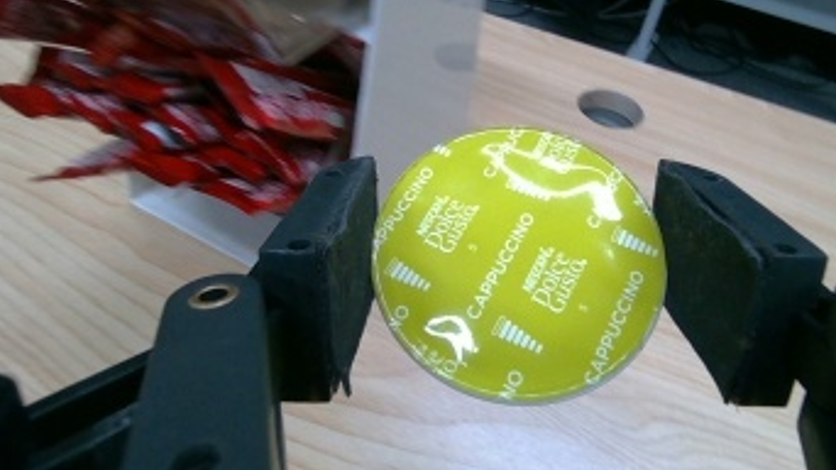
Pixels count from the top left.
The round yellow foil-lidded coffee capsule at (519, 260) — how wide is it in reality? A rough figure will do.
0.05 m
